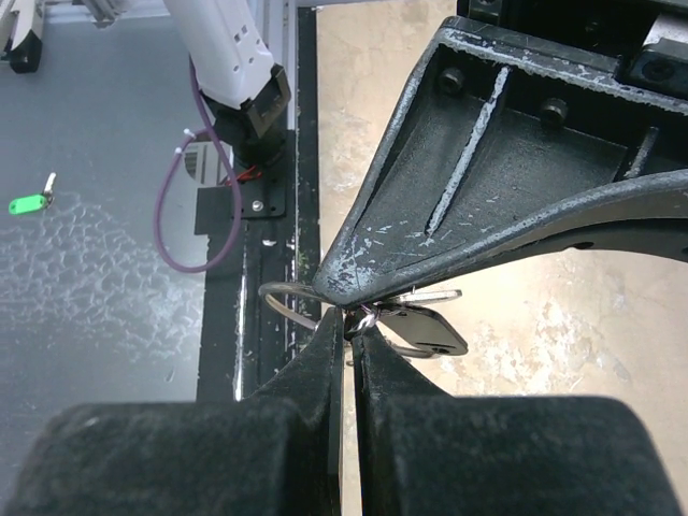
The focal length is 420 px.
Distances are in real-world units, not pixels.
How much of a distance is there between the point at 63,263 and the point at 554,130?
591 millimetres

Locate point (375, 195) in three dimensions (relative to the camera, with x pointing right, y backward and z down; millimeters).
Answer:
(7, -126, -20)

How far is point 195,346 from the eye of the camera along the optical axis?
1.607ft

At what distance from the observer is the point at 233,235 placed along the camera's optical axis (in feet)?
1.677

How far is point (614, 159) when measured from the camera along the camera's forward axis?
0.366ft

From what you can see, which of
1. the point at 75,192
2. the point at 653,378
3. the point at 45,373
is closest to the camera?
the point at 653,378

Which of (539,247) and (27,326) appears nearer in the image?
(539,247)

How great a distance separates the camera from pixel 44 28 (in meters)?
0.652

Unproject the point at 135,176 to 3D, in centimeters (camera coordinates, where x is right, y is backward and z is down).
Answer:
(-29.0, -56.4, -11.7)

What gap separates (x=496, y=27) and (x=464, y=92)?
0.72 inches

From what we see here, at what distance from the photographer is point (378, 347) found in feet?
0.321

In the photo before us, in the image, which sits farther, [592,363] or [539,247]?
[592,363]

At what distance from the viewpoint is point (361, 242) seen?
4.83 inches

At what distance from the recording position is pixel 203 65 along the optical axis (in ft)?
1.261

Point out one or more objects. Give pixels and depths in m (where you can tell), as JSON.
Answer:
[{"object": "dark-tagged key", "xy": [430, 329], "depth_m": 0.149}, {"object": "green-tagged key", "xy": [27, 202], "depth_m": 0.554}, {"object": "keyring", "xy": [282, 301]}]

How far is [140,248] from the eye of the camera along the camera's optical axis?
531 millimetres

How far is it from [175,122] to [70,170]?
157 millimetres

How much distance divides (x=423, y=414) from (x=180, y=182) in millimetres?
580
